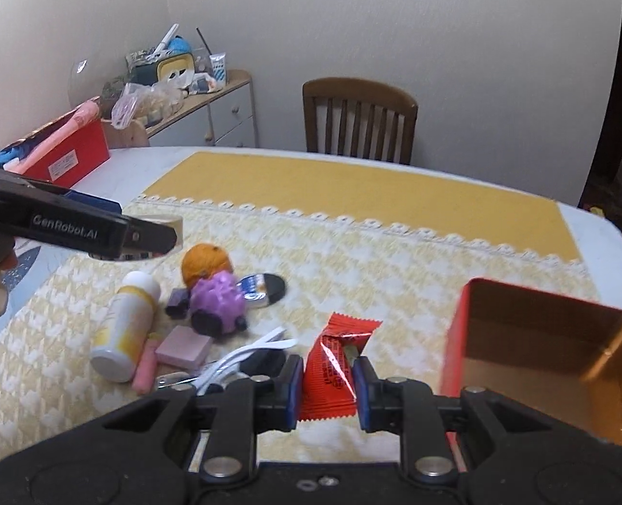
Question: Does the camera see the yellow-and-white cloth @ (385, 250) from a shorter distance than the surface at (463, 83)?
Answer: Yes.

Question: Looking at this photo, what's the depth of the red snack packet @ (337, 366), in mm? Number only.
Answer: 131

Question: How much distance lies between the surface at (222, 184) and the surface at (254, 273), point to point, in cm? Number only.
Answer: 23

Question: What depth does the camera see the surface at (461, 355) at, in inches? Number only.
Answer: 9

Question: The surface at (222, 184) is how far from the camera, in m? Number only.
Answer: 0.56

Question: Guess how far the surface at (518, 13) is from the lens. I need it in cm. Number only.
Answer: 81

